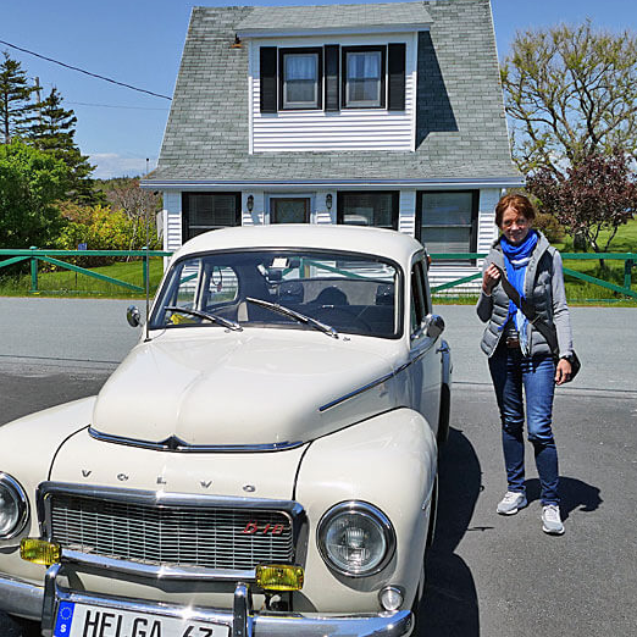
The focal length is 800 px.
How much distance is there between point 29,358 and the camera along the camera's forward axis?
10581 mm

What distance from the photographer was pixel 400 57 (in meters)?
19.7

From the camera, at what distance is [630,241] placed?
38.8 meters

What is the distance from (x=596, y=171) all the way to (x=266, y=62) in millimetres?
11828

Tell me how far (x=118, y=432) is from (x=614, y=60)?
33.0 m

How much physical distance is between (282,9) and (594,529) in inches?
763

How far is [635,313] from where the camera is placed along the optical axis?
54.1 feet

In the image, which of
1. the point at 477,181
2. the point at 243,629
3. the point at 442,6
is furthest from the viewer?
the point at 442,6

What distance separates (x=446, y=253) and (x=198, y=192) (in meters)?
6.47

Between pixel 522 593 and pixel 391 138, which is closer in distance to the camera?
pixel 522 593

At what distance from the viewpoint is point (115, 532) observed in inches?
119

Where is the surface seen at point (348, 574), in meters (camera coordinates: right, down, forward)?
(0.11, 0.92, 2.86)

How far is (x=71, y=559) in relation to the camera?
303 cm

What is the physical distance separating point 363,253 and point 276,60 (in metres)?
16.6

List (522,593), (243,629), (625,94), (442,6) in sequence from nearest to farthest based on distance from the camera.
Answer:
(243,629)
(522,593)
(442,6)
(625,94)

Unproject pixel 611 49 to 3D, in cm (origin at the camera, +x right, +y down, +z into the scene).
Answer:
(1148, -1053, 3207)

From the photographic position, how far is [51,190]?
24824 millimetres

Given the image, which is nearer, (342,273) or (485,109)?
(342,273)

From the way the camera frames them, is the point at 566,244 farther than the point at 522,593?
Yes

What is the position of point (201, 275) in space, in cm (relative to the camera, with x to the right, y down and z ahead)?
(-68, -25, 464)

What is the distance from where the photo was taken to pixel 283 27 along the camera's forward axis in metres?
19.5

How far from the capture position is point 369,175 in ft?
64.1

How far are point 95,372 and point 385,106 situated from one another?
12.7m
